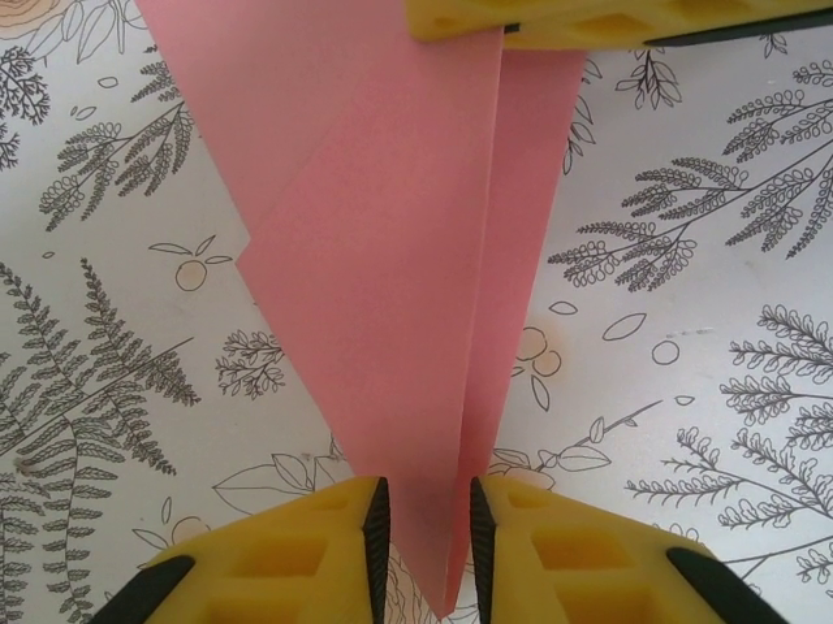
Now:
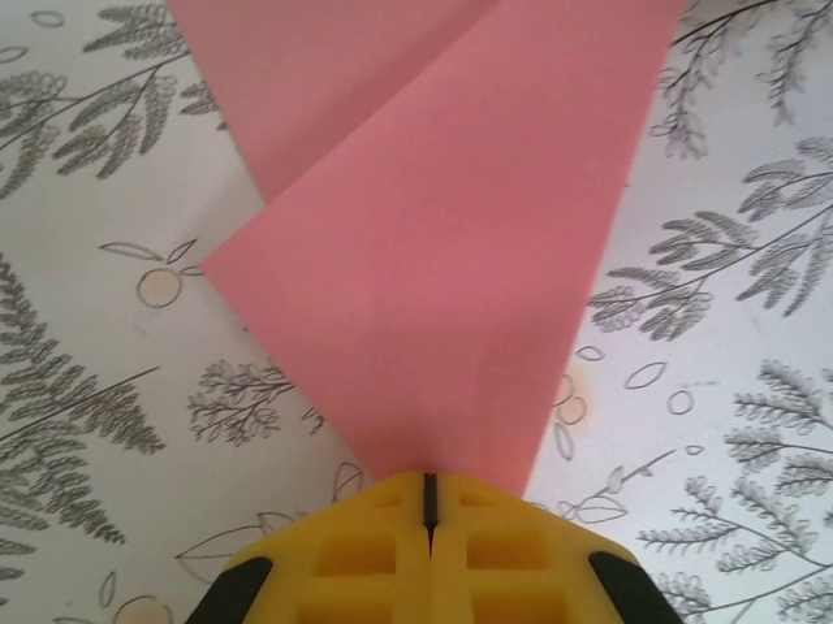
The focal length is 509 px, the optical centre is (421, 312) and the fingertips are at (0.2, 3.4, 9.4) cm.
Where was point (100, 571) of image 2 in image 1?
[161, 495]
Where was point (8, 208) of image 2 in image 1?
[89, 225]
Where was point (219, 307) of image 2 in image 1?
[234, 287]
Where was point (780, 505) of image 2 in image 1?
[793, 458]
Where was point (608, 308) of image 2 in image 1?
[580, 263]
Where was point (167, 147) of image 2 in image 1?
[190, 166]
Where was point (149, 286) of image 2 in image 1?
[183, 274]
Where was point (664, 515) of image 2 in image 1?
[653, 465]
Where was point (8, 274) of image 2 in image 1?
[91, 274]
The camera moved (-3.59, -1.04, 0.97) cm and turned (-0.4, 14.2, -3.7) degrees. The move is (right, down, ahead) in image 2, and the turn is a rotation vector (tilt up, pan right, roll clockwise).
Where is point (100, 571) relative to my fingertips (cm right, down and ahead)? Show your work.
Same point in image 1: (161, 495)
Lens distortion: small
With the camera's turn undone = (161, 495) rotated by (0.4, -14.2, 3.7) degrees = (-39, 500)
Parallax in x = -39 - 100 = -139 px
Pixels from centre = -39 - 421 = -460 px
Depth = (focal length * move right - pixels from centre * move ahead) / parallax = (509 * (-3.59) - (-460) * 0.97) / (-139) = (-1827.31 - (-446.2)) / (-139) = -1381.11 / (-139) = 9.9 cm
Right of the camera = (x - centre x) * depth / focal length = (100 - 421) * 9.9 / 509 = -6.2 cm
Down from the camera = (y - centre y) * depth / focal length = (571 - 312) * 9.9 / 509 = 5.0 cm
From the fingertips = (right, down, depth) - fingertips = (-6.2, 5.0, 9.9) - (0.2, 3.4, 9.4) = (-6.4, 1.6, 0.5) cm
Between the fingers? no
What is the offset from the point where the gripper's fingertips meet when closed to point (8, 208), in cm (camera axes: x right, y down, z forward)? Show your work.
Same point in image 1: (89, 225)
Lens distortion: small
With the camera's turn undone = (89, 225) rotated by (0.4, -14.2, 3.7) degrees = (-123, 170)
Parallax in x = -123 - 8 = -131 px
Pixels from centre = -123 - 421 = -544 px
Depth = (focal length * move right - pixels from centre * move ahead) / parallax = (509 * (-3.59) - (-544) * 0.97) / (-131) = (-1827.31 - (-527.68)) / (-131) = -1299.63 / (-131) = 9.9 cm
Right of the camera ≈ -8.2 cm
Down from the camera ≈ -2.1 cm
From the fingertips = (right, down, depth) - fingertips = (-8.2, -2.1, 9.9) - (0.2, 3.4, 9.4) = (-8.4, -5.5, 0.5) cm
Between the fingers? no
